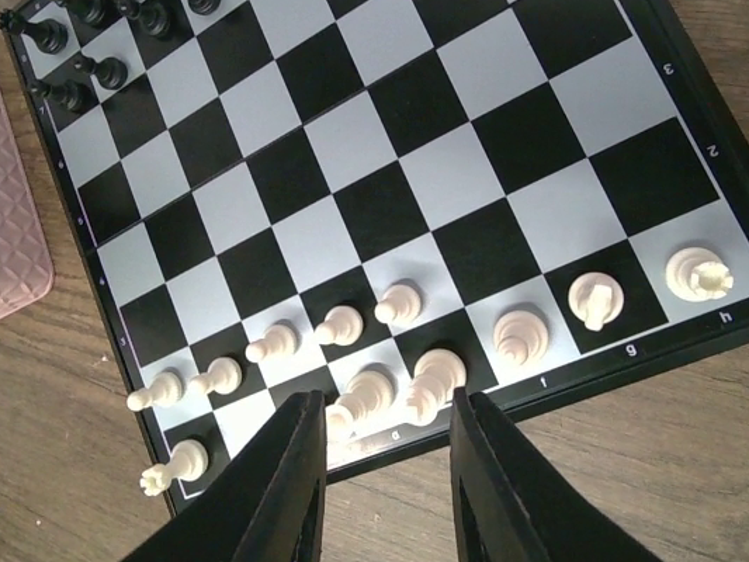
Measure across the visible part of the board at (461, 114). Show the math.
True size ≈ 28.1 cm
Endpoints: (79, 246), (687, 37)
Size in the image = √((687 - 79)² + (246 - 37)²) = 643 px
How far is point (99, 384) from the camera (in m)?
0.292
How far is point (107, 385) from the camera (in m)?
0.290
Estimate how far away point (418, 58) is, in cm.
21.6
